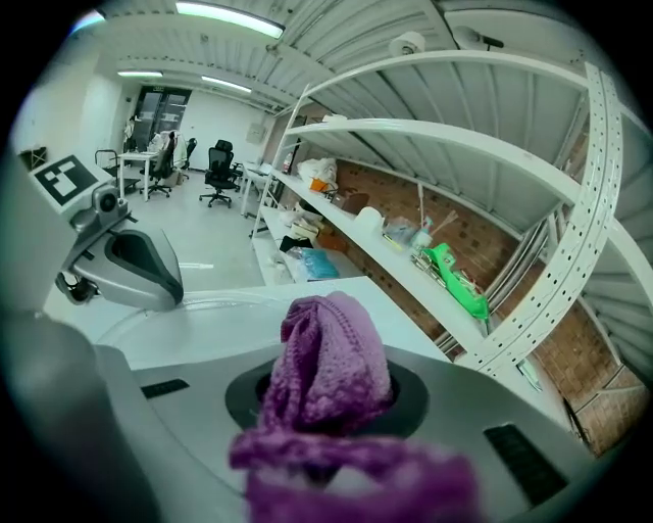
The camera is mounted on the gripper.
Figure out whether the surface at (213, 216) or the surface at (222, 285) is nearer the camera. Use a full sentence. Measured from the camera, the closer of the surface at (222, 285) and the surface at (213, 216) is the surface at (222, 285).
Figure out whether the surface at (464, 235) or the surface at (245, 224) is nearer the camera. Use a full sentence. Measured from the camera, the closer of the surface at (245, 224) and the surface at (464, 235) is the surface at (464, 235).
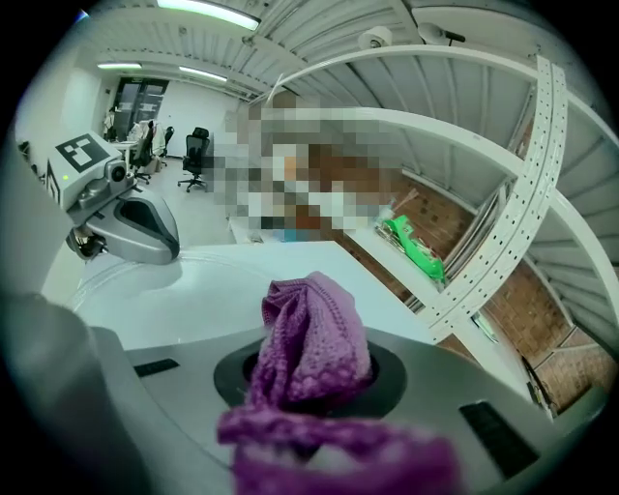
Figure out whether the surface at (186, 276) or the surface at (417, 160) is nearer the camera. Use a full sentence. Measured from the camera, the closer of the surface at (417, 160) and the surface at (186, 276) is the surface at (186, 276).
Figure out whether the surface at (234, 270) or the surface at (409, 232) is nearer the camera. Use a full sentence. Measured from the camera, the closer of the surface at (409, 232) and the surface at (234, 270) is the surface at (234, 270).
